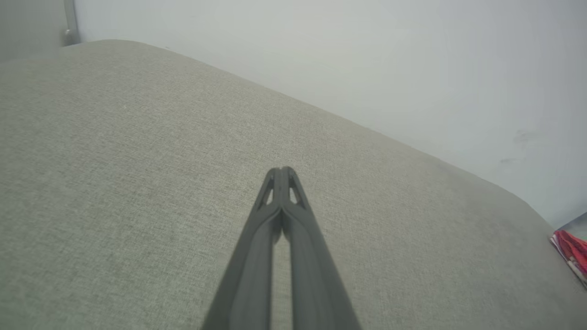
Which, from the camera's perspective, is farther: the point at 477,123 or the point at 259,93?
the point at 477,123

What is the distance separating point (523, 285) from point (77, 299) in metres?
0.478

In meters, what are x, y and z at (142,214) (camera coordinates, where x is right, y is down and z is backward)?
(-0.121, 0.045, -0.178)

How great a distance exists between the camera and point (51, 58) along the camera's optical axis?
0.296 m

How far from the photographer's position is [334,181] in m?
0.288

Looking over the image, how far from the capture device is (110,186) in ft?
0.600

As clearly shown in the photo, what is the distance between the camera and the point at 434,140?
0.701 m

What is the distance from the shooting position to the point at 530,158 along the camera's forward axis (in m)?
0.695

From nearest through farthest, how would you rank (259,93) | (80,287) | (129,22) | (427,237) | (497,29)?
(80,287) < (427,237) < (259,93) < (497,29) < (129,22)

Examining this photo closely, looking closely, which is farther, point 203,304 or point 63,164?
point 63,164

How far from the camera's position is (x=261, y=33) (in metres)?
0.580

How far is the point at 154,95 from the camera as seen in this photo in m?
0.295

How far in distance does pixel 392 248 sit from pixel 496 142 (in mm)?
703

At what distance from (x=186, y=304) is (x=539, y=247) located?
22.18 inches

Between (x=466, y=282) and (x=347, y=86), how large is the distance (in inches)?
20.51

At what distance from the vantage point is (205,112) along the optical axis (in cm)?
30.1

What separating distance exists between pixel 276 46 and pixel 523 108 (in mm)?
722

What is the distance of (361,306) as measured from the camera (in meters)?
0.190

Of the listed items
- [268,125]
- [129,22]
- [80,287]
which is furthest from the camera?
[129,22]

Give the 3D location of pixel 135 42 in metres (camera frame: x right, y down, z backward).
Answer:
(-0.311, -0.229, -0.430)

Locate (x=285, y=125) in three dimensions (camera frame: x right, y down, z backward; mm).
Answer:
(-12, -51, -350)

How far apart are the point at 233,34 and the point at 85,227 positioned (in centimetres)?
57.4

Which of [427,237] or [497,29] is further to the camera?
[497,29]
